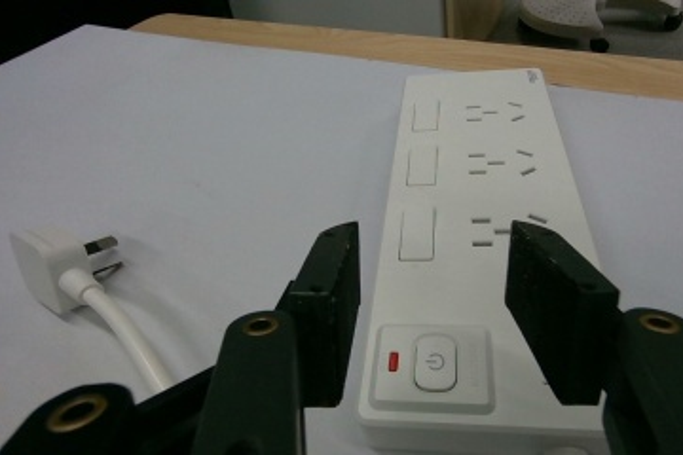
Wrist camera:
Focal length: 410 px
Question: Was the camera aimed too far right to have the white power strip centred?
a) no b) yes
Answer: a) no

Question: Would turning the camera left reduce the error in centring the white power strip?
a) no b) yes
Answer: a) no

